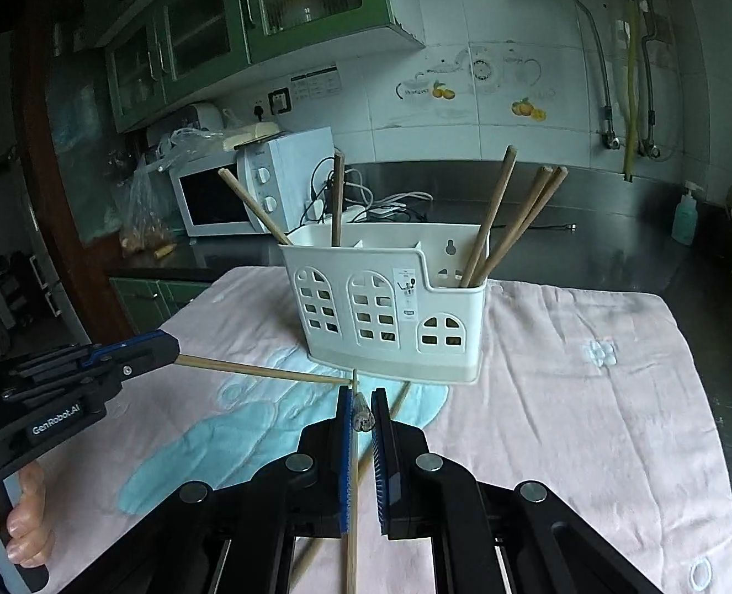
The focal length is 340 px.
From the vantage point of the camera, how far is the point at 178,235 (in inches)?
41.27

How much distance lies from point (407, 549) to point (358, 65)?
1.111 metres

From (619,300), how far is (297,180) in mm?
750

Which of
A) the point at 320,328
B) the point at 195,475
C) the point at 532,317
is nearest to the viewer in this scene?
the point at 195,475

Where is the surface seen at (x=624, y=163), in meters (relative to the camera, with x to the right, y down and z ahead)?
(0.734, -0.388, 0.703)

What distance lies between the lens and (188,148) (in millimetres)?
829

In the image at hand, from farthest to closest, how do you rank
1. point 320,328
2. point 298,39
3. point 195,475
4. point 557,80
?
1. point 557,80
2. point 298,39
3. point 320,328
4. point 195,475

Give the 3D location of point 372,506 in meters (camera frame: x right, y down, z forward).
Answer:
(0.006, 0.157, 0.222)

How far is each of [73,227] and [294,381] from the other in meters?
1.162

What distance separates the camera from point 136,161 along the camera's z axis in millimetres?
1128

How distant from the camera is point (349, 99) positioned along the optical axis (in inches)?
36.73

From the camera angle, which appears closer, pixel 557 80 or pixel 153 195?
pixel 557 80

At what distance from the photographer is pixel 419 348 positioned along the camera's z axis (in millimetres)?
314

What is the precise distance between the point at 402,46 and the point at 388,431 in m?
0.989

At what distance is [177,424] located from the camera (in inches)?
12.27

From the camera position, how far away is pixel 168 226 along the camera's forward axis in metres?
1.088

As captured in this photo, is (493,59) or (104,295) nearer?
(493,59)

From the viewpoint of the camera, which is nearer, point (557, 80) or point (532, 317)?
point (532, 317)

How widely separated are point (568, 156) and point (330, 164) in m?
0.696

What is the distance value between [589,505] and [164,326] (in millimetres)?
617

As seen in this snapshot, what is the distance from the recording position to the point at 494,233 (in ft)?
2.287

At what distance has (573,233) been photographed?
0.666m

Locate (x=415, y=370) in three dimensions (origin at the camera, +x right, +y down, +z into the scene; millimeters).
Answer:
(49, 73, 328)
